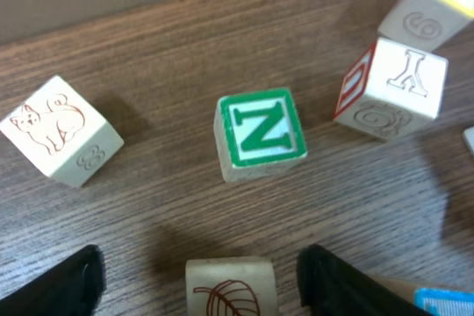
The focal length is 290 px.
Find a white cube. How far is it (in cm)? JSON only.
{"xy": [59, 131], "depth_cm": 10.9}
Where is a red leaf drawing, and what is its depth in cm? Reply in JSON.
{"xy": [233, 298], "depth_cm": 9.5}
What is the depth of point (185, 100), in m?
0.147
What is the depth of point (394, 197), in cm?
13.7
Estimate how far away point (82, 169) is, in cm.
12.2
